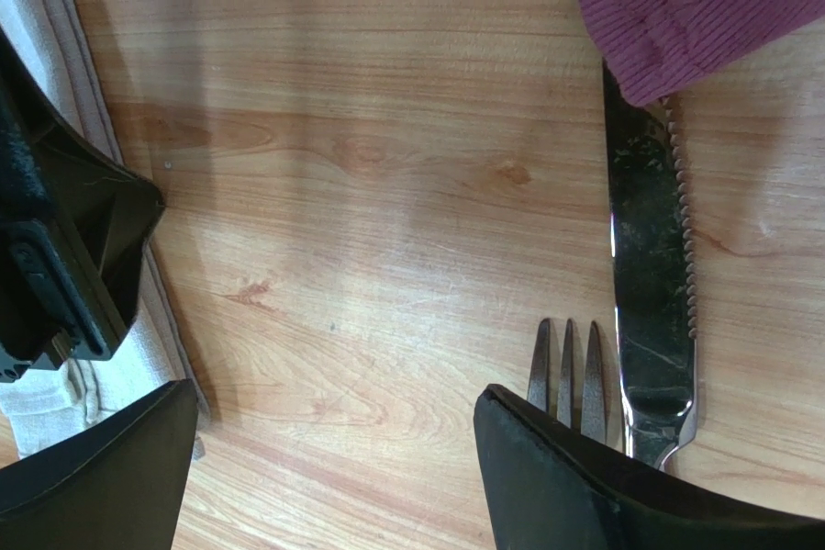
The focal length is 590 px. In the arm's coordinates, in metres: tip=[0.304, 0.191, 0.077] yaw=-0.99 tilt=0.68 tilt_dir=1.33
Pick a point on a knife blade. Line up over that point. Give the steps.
Knife blade: at (645, 168)
Where the gripper would land: (423, 314)
Gap right in the image ≈ 0.059 m
Gap up in the image ≈ 0.052 m
Image right, in the arm's axes = (cos(yaw), sin(yaw)) = (cos(-0.99), sin(-0.99)) = (0.549, -0.836)
Image up, in the arm's axes = (-sin(yaw), cos(yaw)) = (0.836, 0.549)
Move = gap right · image right + gap up · image up = 0.059 · (0.549, -0.836) + 0.052 · (0.836, 0.549) = (0.076, -0.021) m
Target = tip + move = (0.304, 0.191) + (0.076, -0.021) = (0.380, 0.170) m
Distance to move = √(0.076² + (-0.021)²) = 0.079 m
Already lined up (within 0.02 m)? 0.079 ≥ 0.02, so no
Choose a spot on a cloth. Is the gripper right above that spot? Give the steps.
Cloth: at (669, 39)
Where the gripper would land: (423, 314)
Gap right in the image ≈ 0.060 m
Gap up in the image ≈ 0.080 m
Image right, in the arm's axes = (cos(yaw), sin(yaw)) = (cos(-0.99), sin(-0.99)) = (0.549, -0.836)
Image up, in the arm's axes = (-sin(yaw), cos(yaw)) = (0.836, 0.549)
Move = gap right · image right + gap up · image up = 0.060 · (0.549, -0.836) + 0.080 · (0.836, 0.549) = (0.100, -0.006) m
Target = tip + move = (0.304, 0.191) + (0.100, -0.006) = (0.404, 0.185) m
Distance to move = √(0.100² + (-0.006)²) = 0.100 m
Lined up (within 0.02 m)? 0.100 ≥ 0.02, so no
